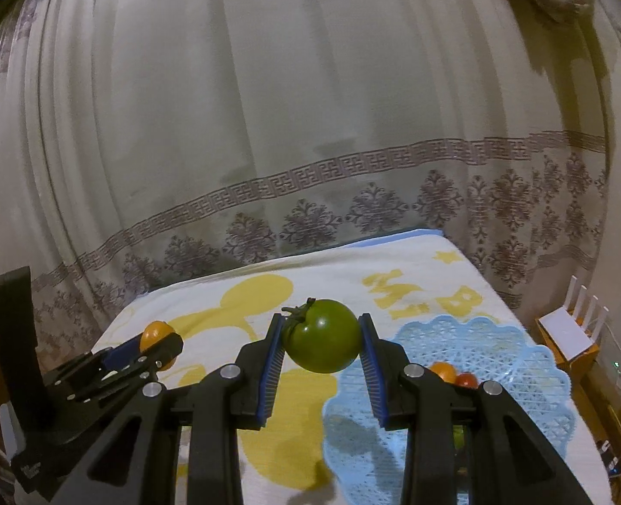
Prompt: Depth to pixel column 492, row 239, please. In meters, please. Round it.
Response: 0.52

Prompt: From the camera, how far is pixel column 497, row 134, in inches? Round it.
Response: 16

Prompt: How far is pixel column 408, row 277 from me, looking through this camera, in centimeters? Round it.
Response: 39

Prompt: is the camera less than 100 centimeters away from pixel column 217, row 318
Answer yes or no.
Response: Yes

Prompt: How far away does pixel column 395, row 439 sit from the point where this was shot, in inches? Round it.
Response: 7

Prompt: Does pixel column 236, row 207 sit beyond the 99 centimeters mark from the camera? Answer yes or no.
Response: No

